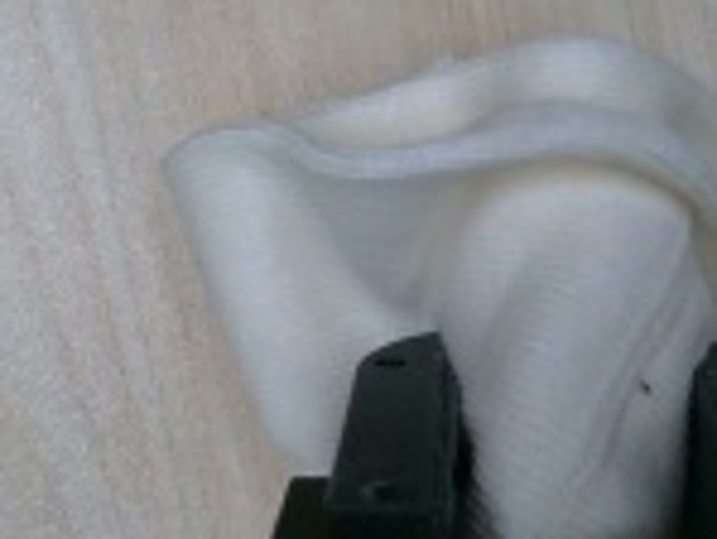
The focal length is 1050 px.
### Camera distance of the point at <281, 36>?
12.3 centimetres.

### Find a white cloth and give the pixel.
<498, 199>

